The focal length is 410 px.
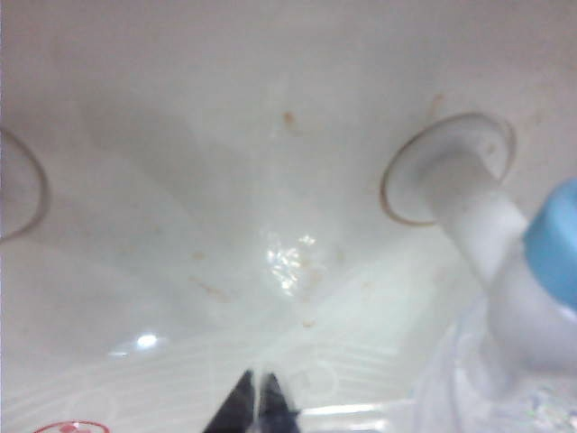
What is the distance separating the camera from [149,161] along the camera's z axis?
0.080 metres

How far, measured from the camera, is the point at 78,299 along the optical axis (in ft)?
0.331

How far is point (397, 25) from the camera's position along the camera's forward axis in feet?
0.240

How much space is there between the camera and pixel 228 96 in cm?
7.4

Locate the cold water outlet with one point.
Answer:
[550, 244]

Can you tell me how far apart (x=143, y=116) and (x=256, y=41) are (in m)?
0.024

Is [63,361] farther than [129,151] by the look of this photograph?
Yes

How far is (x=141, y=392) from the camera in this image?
139mm

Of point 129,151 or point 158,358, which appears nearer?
point 129,151

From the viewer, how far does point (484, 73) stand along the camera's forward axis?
3.31 inches

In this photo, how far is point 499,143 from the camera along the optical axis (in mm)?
98

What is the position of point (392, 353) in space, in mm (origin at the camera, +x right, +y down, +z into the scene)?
(38, 53, 161)

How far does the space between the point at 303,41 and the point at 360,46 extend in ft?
0.035

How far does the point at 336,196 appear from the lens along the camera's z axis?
98mm

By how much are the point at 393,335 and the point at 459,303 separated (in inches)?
1.03

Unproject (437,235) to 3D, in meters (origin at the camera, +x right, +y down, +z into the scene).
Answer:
(0.041, 0.005, 0.118)

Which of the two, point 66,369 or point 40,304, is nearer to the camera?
point 40,304

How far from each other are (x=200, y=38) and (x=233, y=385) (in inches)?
4.87
